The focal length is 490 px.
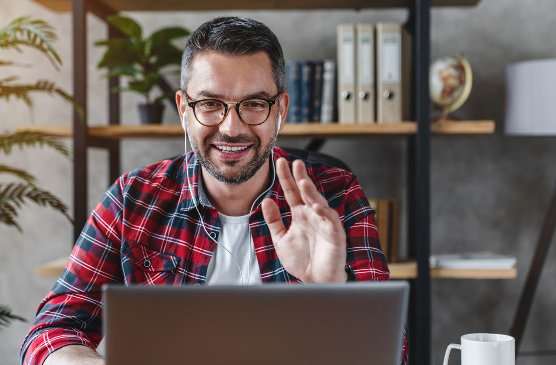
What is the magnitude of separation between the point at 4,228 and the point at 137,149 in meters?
0.66

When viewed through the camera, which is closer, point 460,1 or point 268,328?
point 268,328

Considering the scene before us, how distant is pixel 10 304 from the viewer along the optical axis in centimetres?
213

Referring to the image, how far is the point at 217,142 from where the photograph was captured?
1.16m

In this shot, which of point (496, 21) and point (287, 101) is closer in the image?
point (287, 101)

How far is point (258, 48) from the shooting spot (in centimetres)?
115

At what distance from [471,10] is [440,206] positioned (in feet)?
2.74

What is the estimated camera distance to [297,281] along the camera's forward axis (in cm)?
115

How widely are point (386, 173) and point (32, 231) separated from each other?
60.6 inches

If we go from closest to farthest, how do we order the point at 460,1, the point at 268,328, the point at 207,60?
the point at 268,328, the point at 207,60, the point at 460,1

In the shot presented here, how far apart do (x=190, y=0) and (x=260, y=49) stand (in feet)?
2.81

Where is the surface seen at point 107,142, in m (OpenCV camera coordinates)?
(-0.67, -0.16, 1.95)

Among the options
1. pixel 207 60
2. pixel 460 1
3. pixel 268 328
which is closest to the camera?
pixel 268 328

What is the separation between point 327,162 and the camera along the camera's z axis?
1349 mm

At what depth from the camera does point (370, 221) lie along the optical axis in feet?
4.02

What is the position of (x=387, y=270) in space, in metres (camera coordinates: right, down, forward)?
(0.26, 0.21, 1.16)

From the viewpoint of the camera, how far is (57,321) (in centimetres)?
103

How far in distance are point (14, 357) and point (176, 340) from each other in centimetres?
194

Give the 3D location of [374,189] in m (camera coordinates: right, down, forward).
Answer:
(0.41, 0.03, 2.12)

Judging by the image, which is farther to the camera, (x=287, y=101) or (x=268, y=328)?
(x=287, y=101)

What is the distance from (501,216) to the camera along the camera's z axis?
2104 millimetres

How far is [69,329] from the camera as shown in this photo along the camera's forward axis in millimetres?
1021

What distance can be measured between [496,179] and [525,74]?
525 millimetres
